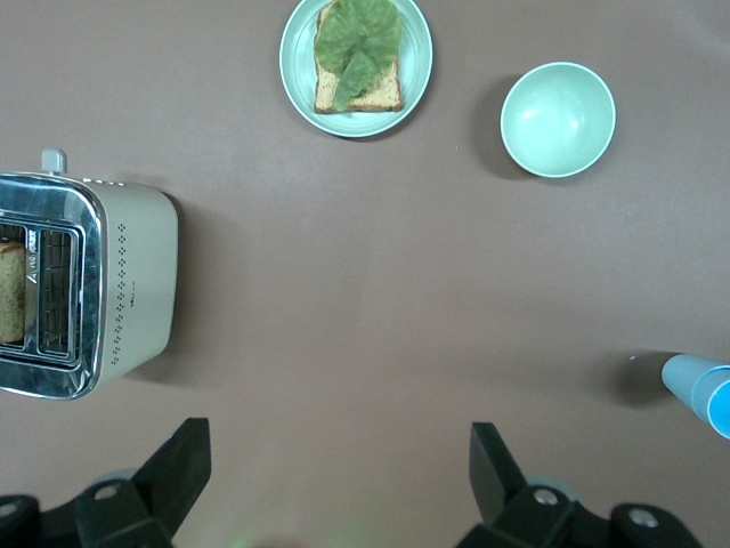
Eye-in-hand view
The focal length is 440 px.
| camera-nearest of point x=96, y=488 and point x=301, y=258 | point x=96, y=488 |
| range to point x=132, y=420 | 0.688 metres |
| point x=303, y=348 camera range | 0.650 metres |
| lens-to-point x=121, y=138 distance | 0.630 metres |
| point x=229, y=51 depth estimate | 0.602 metres |
| range point x=96, y=488 to point x=121, y=138 | 0.650 metres |
| point x=132, y=420 to point x=595, y=363 dist | 0.701 metres |
